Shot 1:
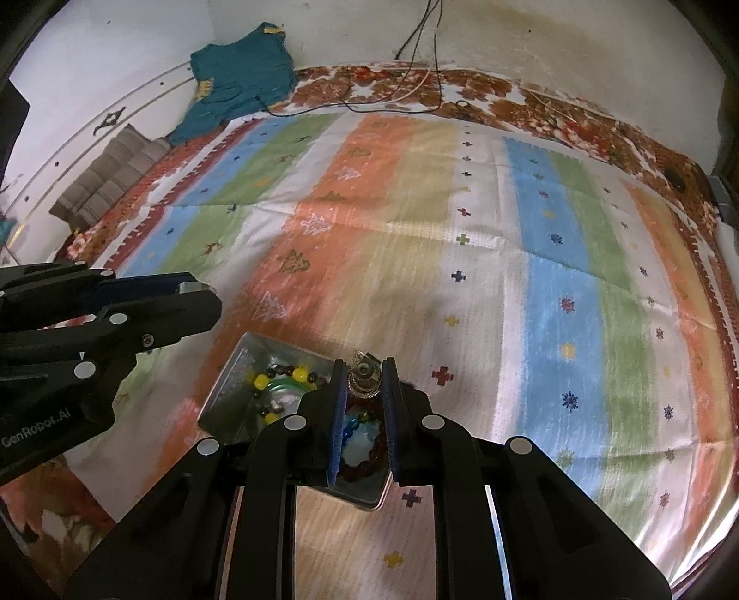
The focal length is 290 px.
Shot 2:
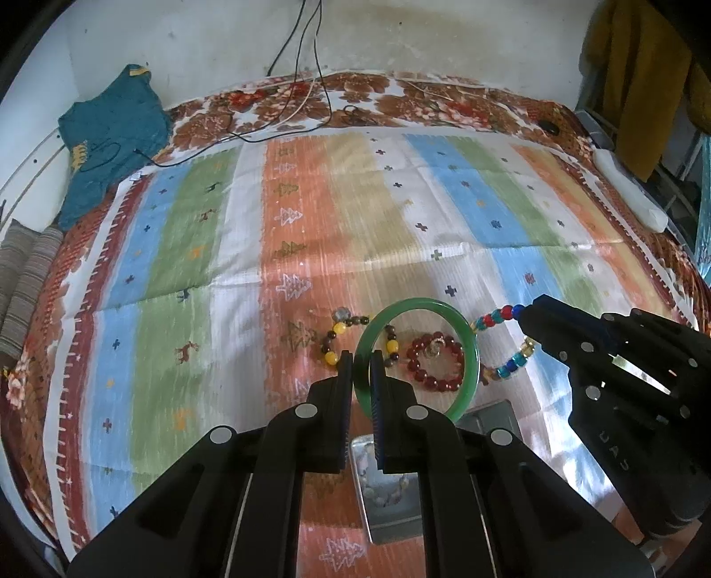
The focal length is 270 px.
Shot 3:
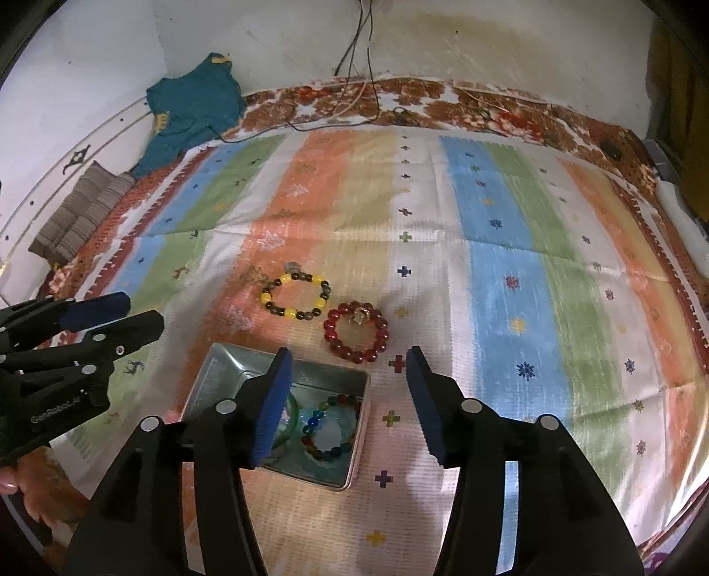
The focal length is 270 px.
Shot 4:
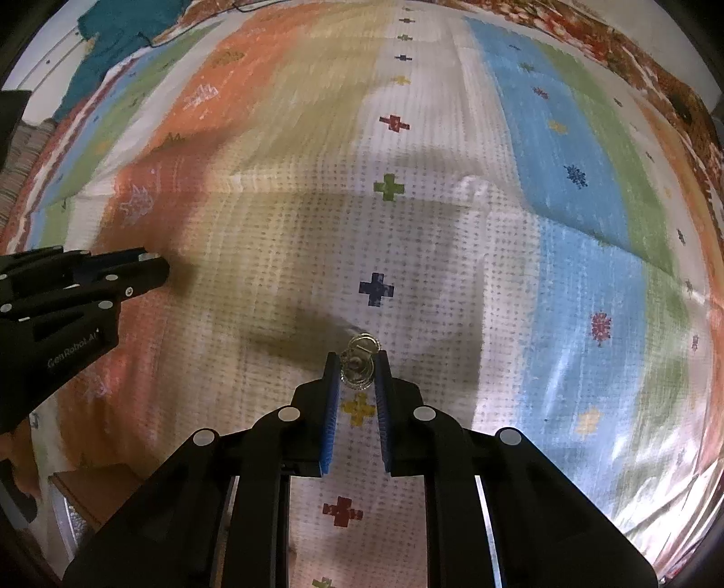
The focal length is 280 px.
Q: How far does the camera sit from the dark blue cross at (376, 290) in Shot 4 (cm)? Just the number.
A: 13.2
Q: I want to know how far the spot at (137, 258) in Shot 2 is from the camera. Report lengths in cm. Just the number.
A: 33.9
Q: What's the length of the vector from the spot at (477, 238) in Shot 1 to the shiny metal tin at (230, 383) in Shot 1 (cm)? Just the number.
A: 31.4
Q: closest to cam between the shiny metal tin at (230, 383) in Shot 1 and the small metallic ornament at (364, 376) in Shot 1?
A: small metallic ornament
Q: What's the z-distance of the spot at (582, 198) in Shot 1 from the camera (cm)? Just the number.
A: 39.1
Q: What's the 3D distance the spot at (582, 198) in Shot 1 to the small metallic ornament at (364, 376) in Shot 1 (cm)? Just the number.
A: 53.1
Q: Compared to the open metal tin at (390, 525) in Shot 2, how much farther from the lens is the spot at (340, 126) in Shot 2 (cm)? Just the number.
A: 39.9
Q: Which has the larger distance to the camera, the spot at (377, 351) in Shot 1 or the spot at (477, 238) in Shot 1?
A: spot at (477, 238) in Shot 1
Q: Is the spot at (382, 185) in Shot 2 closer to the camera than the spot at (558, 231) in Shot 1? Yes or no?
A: no
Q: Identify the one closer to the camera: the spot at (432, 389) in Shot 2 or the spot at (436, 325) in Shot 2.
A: spot at (432, 389) in Shot 2
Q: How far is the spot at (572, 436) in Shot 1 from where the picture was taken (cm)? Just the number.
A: 19.7
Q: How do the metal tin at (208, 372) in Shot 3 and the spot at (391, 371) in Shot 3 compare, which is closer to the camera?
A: metal tin at (208, 372) in Shot 3
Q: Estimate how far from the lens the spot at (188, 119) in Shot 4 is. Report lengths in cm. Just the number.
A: 17.6
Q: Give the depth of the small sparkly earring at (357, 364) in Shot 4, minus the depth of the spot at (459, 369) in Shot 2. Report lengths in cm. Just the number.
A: -15.6
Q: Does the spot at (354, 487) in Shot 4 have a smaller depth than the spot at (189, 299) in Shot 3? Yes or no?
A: yes
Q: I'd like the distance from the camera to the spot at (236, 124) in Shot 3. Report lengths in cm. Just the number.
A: 73.4
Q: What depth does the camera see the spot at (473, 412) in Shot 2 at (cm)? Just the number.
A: 20.8
